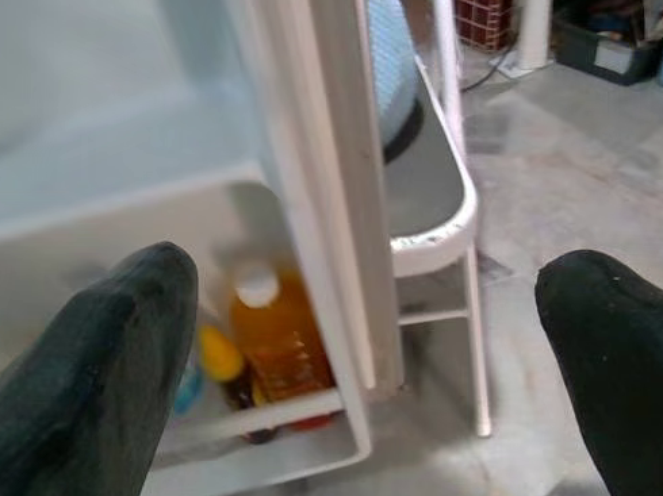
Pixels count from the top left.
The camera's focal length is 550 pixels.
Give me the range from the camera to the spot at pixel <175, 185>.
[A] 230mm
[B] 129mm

A

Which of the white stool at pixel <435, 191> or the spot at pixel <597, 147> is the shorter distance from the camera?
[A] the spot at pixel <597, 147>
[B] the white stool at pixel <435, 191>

B

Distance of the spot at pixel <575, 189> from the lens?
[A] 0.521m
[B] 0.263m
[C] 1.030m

C

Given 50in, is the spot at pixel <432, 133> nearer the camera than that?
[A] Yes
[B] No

A

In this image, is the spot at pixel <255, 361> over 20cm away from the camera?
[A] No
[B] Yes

B

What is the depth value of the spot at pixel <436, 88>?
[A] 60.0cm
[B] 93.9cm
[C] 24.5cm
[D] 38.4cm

A

